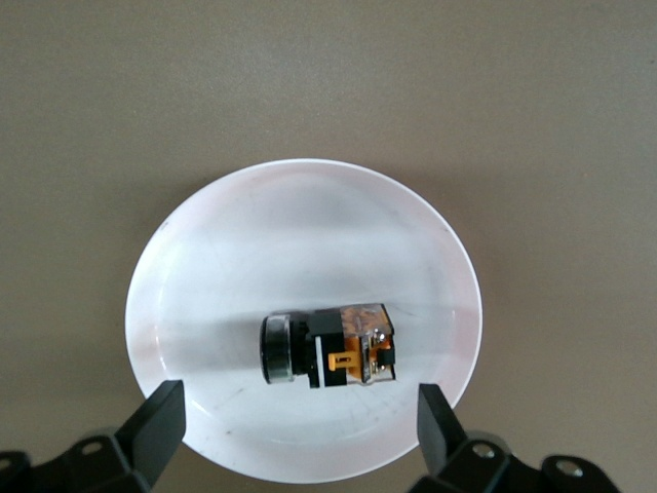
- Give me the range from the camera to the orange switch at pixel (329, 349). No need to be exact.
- 191 mm, roughly.
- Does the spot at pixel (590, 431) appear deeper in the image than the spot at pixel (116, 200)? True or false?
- True.
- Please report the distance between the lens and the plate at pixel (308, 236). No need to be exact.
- I'd estimate 210 mm.
